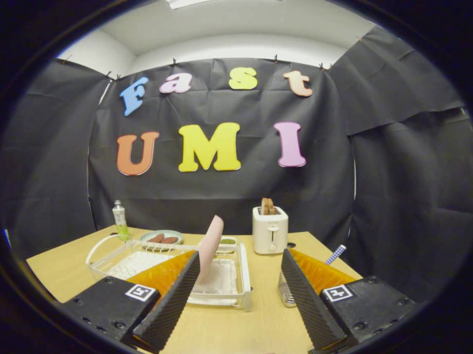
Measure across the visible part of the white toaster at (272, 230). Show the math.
Physical size ≈ 12.4 cm
Endpoints: (252, 230), (287, 230)
Size in pixels = 287 - 252 = 35 px
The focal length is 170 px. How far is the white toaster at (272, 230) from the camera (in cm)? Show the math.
Distance from the camera = focal length * physical size / size in pixels = 170 * 12.4 / 35 = 60.2 cm
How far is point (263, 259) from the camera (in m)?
0.524
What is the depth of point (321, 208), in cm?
93.0
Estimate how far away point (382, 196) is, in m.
0.629
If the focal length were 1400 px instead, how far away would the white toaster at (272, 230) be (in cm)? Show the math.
Distance from the camera = focal length * physical size / size in pixels = 1400 * 12.4 / 35 = 496.0 cm
